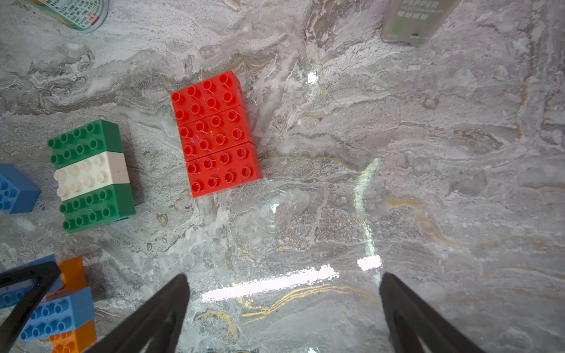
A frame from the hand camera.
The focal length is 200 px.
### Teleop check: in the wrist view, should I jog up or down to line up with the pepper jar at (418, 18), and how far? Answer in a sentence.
In the tool frame, the pepper jar at (418, 18)'s up/down displacement from the approach line is 0.12 metres up.

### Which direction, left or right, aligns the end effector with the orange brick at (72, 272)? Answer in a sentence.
From the hand's current position, the orange brick at (72, 272) is to the left.

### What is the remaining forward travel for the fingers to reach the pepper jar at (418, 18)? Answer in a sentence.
For the fingertips to be even with the pepper jar at (418, 18), the arm must advance 0.13 metres.

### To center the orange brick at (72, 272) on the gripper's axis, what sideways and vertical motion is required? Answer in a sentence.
To line the gripper up with the orange brick at (72, 272) in its own frame, it should move 0.25 metres left and 0.11 metres down.

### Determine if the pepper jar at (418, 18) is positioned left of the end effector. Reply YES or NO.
NO

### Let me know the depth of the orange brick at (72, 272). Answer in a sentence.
The camera is separated from the orange brick at (72, 272) by 0.23 metres.

